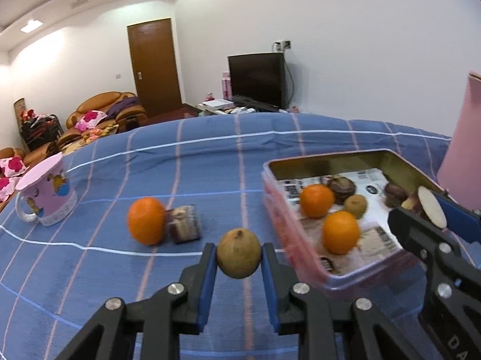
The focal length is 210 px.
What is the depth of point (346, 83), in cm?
101.2
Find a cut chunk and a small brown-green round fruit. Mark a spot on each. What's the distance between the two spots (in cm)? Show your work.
Cut chunk: at (183, 224), depth ≈ 18.3 cm
Small brown-green round fruit: at (239, 253), depth ≈ 10.5 cm
Difference in the image plane ≈ 5.0 cm
Depth difference = 18.3 - 10.5 = 7.8 cm
Distance = √(difference in the image plane² + depth difference²) = √(5.0² + 7.8²) = 9.3 cm
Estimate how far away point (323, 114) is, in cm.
127.9
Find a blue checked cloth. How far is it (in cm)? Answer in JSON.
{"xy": [108, 287], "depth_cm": 15.2}
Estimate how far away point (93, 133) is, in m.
1.58
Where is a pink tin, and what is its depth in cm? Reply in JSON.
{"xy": [298, 253], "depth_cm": 14.4}
